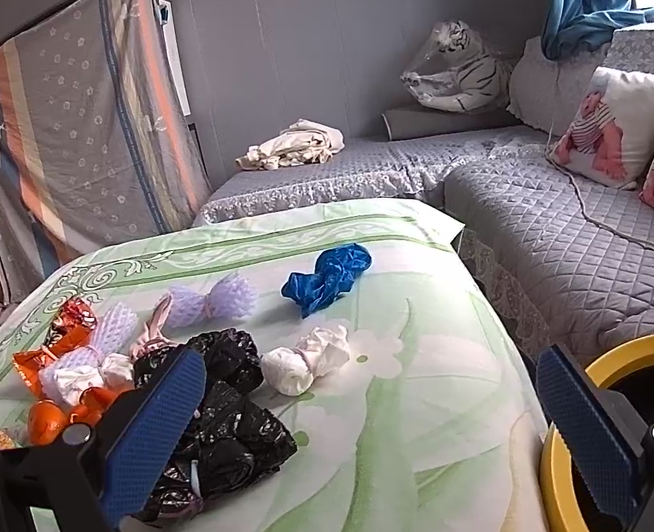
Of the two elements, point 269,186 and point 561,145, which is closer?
point 561,145

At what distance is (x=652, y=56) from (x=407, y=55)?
4.765ft

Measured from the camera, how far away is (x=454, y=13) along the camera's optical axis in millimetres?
1964

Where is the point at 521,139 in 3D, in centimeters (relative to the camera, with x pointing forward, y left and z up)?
(153.3, -81.2, 52.3)

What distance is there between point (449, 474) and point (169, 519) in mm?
168

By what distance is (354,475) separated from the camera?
23.1 cm

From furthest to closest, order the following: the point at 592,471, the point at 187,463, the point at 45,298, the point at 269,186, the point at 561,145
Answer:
the point at 269,186 → the point at 561,145 → the point at 45,298 → the point at 187,463 → the point at 592,471

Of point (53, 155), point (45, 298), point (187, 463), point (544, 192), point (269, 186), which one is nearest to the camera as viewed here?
point (187, 463)

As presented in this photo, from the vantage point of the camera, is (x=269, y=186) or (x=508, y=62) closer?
(x=269, y=186)

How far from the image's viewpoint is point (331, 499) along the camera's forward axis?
217 mm

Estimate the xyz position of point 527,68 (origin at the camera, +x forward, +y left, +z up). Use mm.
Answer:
(1734, -1005, 997)

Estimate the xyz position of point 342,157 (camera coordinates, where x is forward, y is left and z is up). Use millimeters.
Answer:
(1840, -68, 495)

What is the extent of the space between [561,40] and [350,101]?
4.026 ft

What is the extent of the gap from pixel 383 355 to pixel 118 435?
0.914 feet

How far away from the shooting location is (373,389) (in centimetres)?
29.9

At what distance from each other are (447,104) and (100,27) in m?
1.862

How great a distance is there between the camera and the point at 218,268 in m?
0.585

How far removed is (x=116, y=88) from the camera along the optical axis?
173.0 cm

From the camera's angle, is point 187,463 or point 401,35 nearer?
point 187,463

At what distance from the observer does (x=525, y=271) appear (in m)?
0.714

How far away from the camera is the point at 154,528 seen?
8.26 inches

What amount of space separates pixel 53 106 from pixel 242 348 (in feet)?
7.288

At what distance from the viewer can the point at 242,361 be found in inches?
12.64
